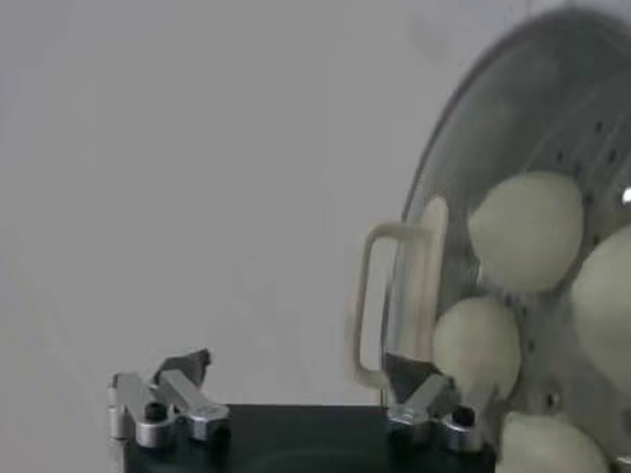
I want to know how far the point at (234, 187) is from the camera. Measure in m. Digits only. -> 0.615
Determine whether the point at (44, 446) is located at a distance greater than 0.96 meters from the camera. Yes or no? -> no
Checking: how far is the point at (97, 333) from my camera right now in m? Digits only. -> 0.574
